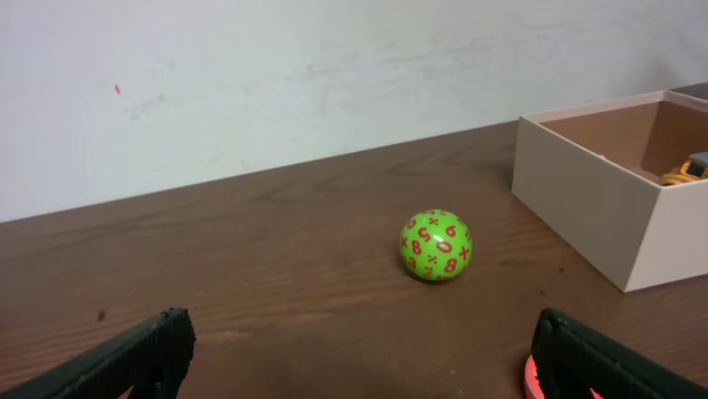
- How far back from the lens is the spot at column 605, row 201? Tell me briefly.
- 30.3 centimetres from the camera.
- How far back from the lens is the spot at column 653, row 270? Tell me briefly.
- 29.5 centimetres from the camera.
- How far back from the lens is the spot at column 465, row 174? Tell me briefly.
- 51.7 centimetres from the camera.
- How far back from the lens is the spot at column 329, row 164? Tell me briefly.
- 59.9 centimetres from the camera.
